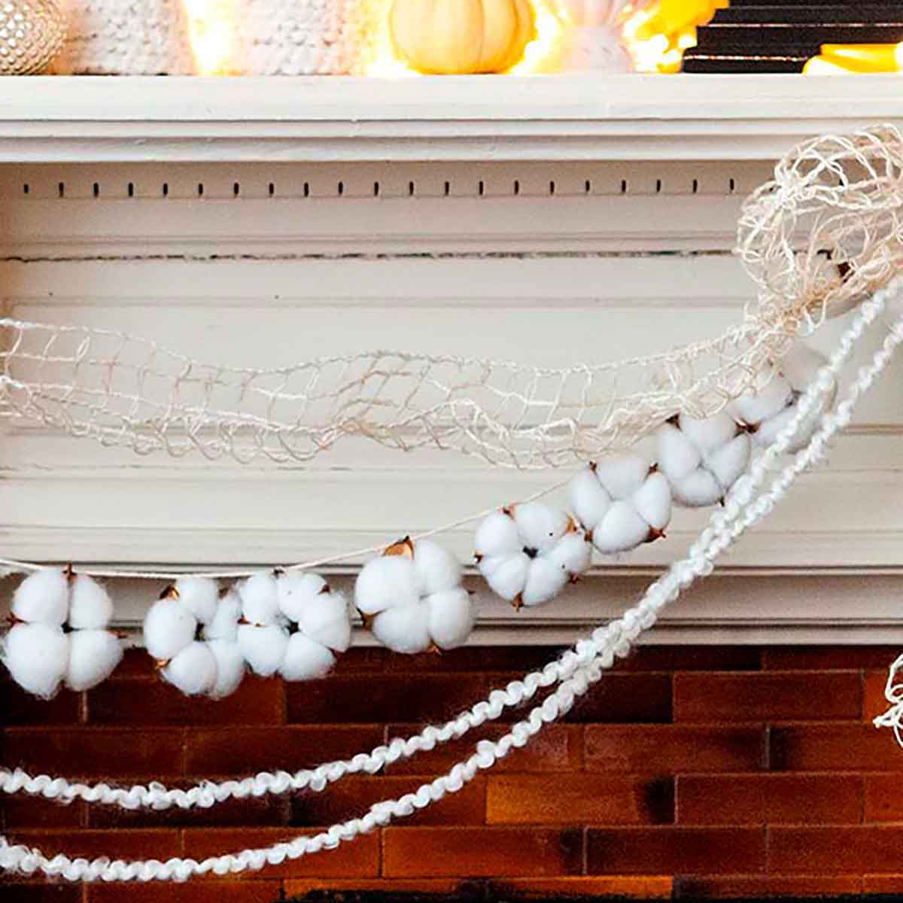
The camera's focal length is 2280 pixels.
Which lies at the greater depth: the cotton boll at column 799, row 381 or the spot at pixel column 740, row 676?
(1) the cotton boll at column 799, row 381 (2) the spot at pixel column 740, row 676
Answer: (2)
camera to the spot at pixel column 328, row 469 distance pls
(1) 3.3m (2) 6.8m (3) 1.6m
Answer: (3)
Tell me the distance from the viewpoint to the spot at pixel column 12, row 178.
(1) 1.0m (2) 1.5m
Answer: (2)
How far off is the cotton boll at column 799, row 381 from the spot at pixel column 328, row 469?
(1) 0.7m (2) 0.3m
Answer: (2)
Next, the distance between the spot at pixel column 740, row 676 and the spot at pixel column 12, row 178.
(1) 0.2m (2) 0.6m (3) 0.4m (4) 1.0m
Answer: (2)
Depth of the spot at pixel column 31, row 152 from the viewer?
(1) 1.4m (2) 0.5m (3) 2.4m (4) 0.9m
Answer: (1)
